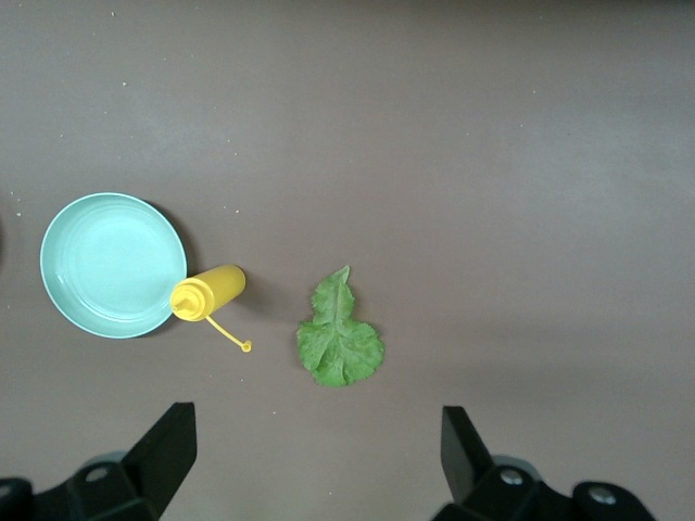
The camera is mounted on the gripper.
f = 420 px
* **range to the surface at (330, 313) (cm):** 58
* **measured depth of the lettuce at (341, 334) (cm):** 58
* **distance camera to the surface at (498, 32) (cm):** 54
